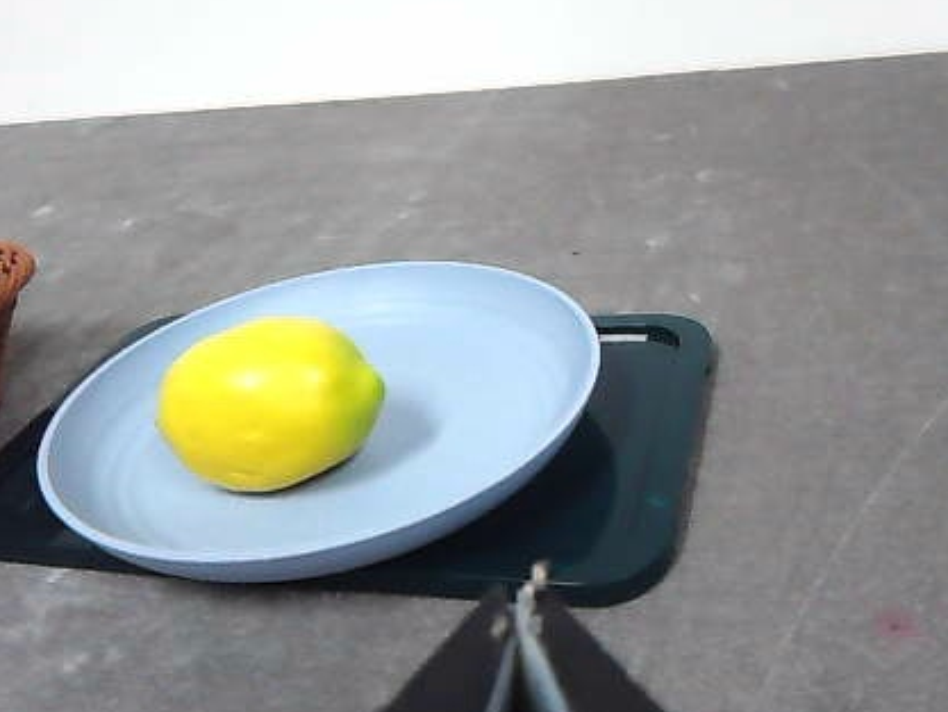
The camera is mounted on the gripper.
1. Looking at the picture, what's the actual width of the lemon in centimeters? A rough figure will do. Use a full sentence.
The lemon has a width of 7 cm.
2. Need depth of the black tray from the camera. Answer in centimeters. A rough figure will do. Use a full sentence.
The black tray has a depth from the camera of 33 cm.
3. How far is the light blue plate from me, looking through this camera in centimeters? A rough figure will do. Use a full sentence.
The camera is separated from the light blue plate by 41 cm.
